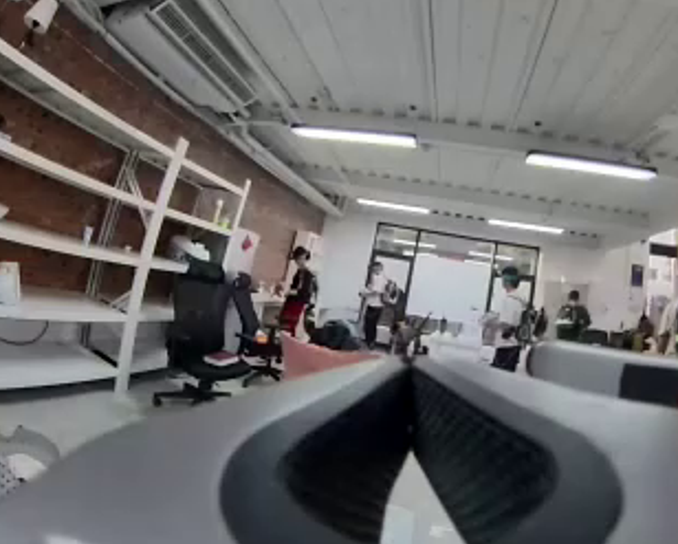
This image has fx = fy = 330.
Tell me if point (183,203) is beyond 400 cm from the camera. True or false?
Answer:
false
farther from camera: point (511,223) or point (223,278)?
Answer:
Of point (511,223) and point (223,278), the one with the larger depth is point (511,223).
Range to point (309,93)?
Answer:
Relative to the camera, point (309,93) sits at a depth of 291 cm.
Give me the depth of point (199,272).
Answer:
Point (199,272) is at a depth of 270 cm.
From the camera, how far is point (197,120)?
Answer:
The z-distance from the camera to point (197,120) is 323 cm.
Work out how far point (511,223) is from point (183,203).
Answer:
The vector from point (511,223) to point (183,203) has a length of 426 cm.
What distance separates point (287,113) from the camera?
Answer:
In this image, the depth of point (287,113) is roughly 309 cm.
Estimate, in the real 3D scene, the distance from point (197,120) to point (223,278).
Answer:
The real-world distance between point (197,120) and point (223,278) is approximately 176 cm.
